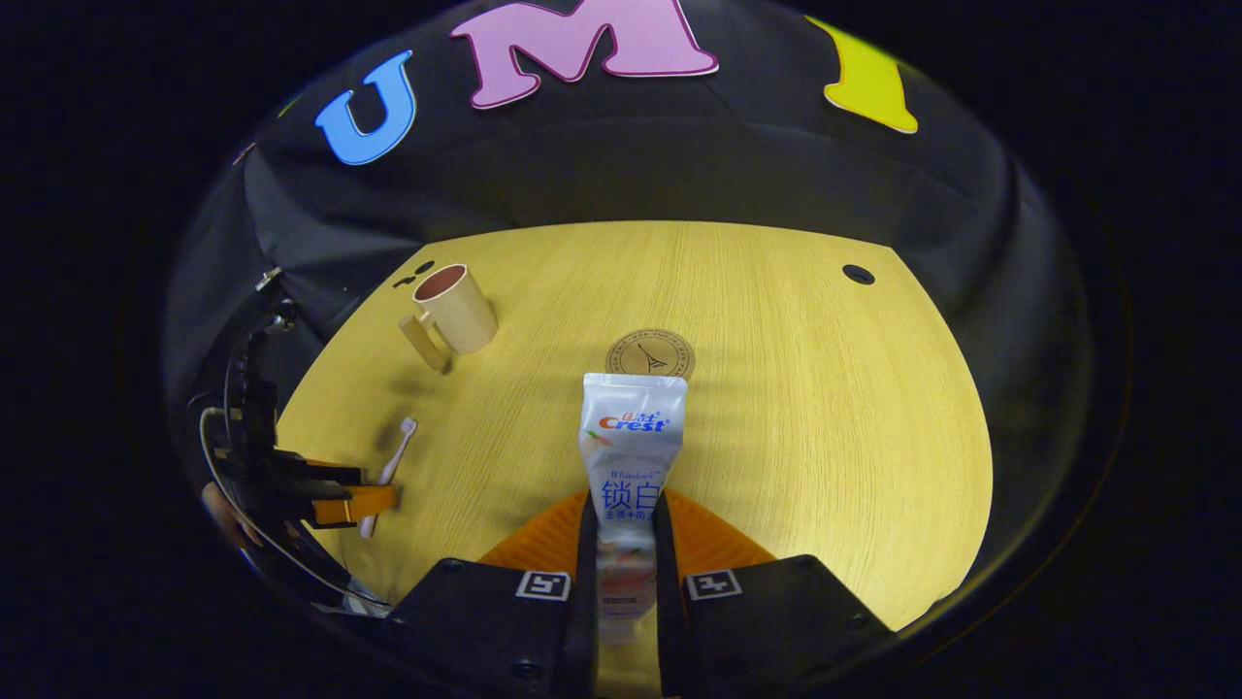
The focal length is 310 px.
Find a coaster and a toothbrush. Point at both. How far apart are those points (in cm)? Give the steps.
Coaster: at (651, 353), depth ≈ 32.0 cm
Toothbrush: at (389, 471), depth ≈ 24.6 cm
Offset in the image plane ≈ 31.5 cm
Depth offset = 32.0 - 24.6 = 7.4 cm
Total distance = √(offset in the image plane² + depth offset²) = √(31.5² + 7.4²) = 32.4 cm
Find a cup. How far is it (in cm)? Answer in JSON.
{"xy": [451, 313], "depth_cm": 31.1}
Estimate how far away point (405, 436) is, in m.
0.280
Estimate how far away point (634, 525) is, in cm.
11.1
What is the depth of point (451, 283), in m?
0.344
